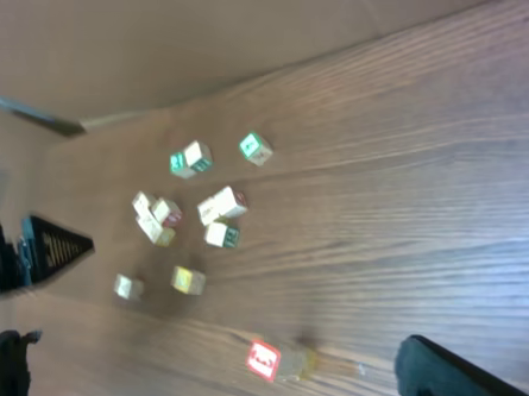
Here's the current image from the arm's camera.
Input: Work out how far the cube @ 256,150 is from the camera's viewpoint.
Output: Close to 52.4 cm.
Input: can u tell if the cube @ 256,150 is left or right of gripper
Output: Going by the photo, right.
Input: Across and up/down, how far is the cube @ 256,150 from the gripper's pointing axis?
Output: You'd move 4.2 cm right and 7.0 cm down.
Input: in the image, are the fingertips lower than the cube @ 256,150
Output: Yes.
